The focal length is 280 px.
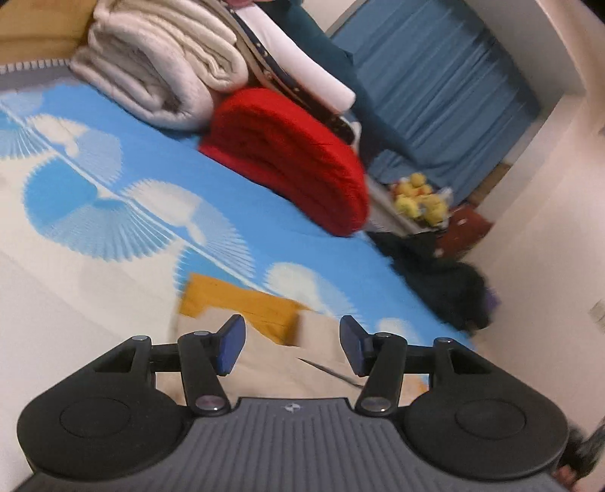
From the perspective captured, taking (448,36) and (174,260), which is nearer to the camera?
(174,260)

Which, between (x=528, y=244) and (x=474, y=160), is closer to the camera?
(x=528, y=244)

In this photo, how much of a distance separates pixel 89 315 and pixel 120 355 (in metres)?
0.24

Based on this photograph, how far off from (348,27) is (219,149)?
155.2 cm

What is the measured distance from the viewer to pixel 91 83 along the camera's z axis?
568 millimetres

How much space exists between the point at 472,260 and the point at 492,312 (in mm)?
367

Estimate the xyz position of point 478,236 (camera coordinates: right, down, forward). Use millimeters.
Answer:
(1116, -99, 1474)

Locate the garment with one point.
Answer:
(272, 363)

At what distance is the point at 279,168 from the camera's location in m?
0.79

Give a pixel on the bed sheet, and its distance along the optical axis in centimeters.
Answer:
[114, 212], 36.7 centimeters

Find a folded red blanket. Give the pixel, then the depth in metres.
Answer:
(290,163), 0.773 metres

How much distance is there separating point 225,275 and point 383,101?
74.18 inches

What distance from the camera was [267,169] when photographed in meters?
0.80

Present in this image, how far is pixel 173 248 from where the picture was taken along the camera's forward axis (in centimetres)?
41.0

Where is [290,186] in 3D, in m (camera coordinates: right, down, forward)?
(-0.022, -0.197, 0.828)

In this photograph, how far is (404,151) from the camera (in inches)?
36.63

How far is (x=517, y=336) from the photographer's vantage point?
47.37 inches

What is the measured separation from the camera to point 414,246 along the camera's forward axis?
1215 millimetres

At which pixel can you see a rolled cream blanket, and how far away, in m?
(158, 72), 0.583 m

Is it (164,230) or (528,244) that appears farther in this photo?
(528,244)

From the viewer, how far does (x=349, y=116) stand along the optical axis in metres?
0.89
